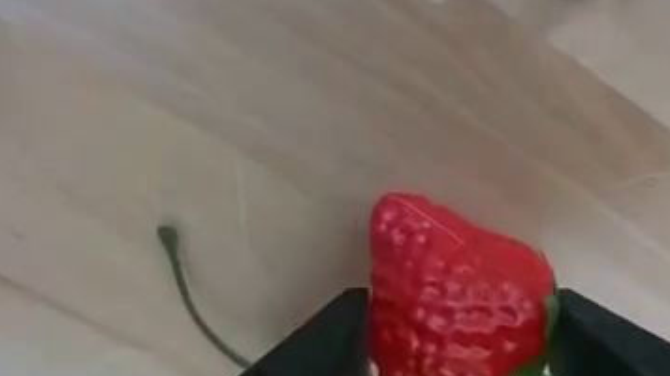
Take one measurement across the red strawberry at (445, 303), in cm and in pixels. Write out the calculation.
Physical size ≈ 2.7 cm
Edges: (371, 302), (544, 306)
Size in the image = √((544 − 371)² + (306 − 302)²) = 173 px
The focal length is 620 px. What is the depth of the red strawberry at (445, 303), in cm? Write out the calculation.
Distance from the camera = focal length × physical size ÷ size in the image = 620 × 2.7 ÷ 173 = 9.7 cm
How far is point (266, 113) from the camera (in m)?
0.102
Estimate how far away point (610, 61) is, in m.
0.101
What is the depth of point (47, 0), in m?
0.094
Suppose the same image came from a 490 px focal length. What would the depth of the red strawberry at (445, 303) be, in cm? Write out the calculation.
Distance from the camera = focal length × physical size ÷ size in the image = 490 × 2.7 ÷ 173 = 7.6 cm
